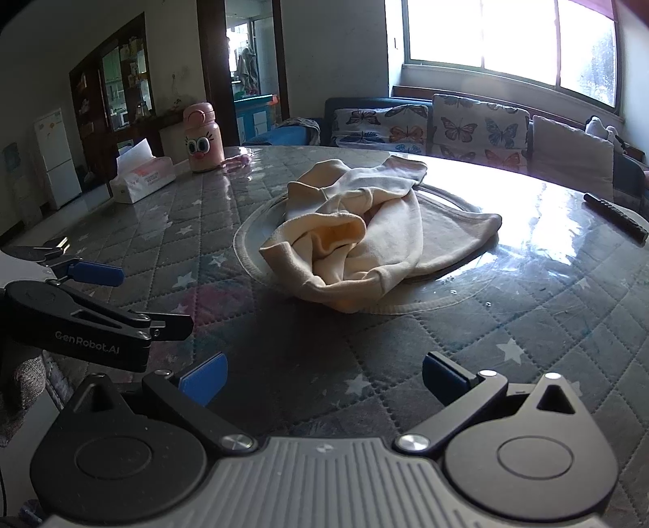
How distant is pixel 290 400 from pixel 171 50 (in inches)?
131.92

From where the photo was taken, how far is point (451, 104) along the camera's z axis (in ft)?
4.780

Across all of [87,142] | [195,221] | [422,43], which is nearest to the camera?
[195,221]

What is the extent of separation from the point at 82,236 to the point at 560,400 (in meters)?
0.627

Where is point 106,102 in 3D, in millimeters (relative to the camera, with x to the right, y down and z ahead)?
(-3230, -2661, 3000)

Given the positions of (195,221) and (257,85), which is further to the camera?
(257,85)

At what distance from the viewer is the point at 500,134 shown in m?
1.382

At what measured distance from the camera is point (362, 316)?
0.231 m

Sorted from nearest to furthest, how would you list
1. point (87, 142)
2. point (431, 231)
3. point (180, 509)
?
1. point (180, 509)
2. point (431, 231)
3. point (87, 142)

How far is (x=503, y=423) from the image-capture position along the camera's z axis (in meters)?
0.056

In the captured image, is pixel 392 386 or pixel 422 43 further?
pixel 422 43

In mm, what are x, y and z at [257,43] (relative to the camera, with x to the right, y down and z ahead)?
(-954, -3433, 3269)

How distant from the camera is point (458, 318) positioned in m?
0.222

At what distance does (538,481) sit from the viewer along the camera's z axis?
0.118 feet

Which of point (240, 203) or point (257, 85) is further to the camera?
point (257, 85)

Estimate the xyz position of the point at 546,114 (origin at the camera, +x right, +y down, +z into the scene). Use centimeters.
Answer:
(176.2, -132.5, 162.0)

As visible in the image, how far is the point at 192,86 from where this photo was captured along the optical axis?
7.305 feet

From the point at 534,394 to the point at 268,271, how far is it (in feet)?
0.818

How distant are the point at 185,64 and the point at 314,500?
3239mm

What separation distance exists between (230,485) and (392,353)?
6.74 inches

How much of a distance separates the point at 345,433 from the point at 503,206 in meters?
0.403

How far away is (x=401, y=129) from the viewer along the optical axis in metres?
1.627

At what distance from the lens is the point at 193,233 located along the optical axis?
36.1cm
